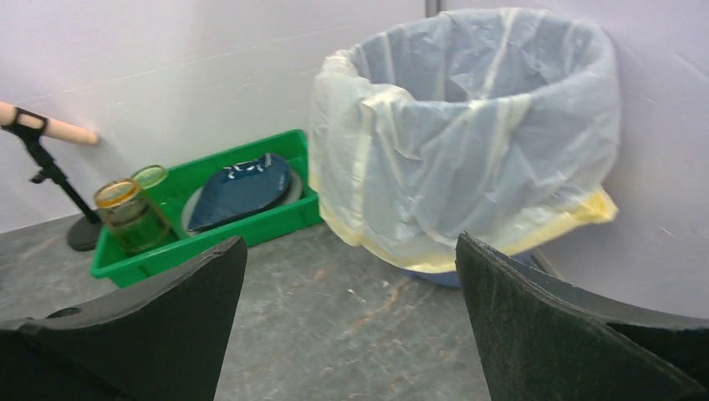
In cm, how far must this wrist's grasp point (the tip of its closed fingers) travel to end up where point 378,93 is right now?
17.0

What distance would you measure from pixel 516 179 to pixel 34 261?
2.618 ft

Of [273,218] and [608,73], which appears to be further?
[273,218]

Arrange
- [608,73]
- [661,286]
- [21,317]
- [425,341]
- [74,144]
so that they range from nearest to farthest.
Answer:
[608,73]
[661,286]
[425,341]
[21,317]
[74,144]

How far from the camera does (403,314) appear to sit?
44.8 cm

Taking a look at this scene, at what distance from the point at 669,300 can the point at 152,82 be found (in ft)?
2.56

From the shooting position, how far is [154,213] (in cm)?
56.7

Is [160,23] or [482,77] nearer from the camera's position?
[482,77]

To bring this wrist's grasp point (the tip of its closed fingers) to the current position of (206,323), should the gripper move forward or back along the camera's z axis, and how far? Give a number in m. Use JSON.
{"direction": "back", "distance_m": 0.039}

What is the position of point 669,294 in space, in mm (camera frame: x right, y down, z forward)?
(293, 87, 331)

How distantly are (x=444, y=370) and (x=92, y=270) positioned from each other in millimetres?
493

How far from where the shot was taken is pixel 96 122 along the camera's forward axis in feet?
2.16

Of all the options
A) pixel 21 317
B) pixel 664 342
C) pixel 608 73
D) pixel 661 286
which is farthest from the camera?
pixel 21 317

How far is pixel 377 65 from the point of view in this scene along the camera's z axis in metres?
0.43

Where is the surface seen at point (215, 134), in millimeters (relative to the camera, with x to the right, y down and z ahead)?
(-274, -132, 717)

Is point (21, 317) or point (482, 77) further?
point (21, 317)

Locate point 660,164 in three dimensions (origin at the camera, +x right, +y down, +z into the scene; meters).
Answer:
(0.265, -0.032, 0.308)

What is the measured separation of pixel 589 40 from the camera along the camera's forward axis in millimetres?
326

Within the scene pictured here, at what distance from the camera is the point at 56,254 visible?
0.65 meters

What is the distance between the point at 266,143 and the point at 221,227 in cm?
24.6

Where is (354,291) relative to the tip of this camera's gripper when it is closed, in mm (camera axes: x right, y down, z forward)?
(3, 104, 336)

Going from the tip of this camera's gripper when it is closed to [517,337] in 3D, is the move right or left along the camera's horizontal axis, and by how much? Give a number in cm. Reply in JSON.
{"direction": "right", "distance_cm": 4.5}

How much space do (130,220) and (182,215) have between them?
0.353 feet

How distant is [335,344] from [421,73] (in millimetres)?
352

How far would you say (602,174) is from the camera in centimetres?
29.1

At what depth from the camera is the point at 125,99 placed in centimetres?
64.6

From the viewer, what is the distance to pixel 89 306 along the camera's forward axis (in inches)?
3.12
